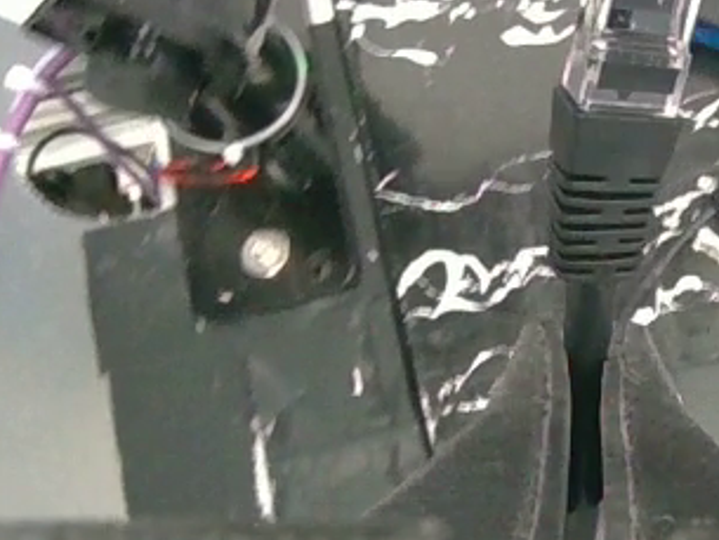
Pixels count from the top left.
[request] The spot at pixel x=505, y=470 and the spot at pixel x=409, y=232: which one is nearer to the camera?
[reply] The spot at pixel x=505, y=470.
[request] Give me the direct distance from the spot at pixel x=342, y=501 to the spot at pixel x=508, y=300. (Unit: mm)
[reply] Approx. 102 millimetres.
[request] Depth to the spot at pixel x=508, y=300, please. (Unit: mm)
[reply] Approx. 421 millimetres.
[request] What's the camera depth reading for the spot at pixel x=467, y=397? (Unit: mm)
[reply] Approx. 415 millimetres.
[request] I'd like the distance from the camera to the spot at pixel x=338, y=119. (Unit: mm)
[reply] Approx. 463 millimetres.
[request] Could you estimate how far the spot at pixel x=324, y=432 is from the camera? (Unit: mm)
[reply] Approx. 429 millimetres.
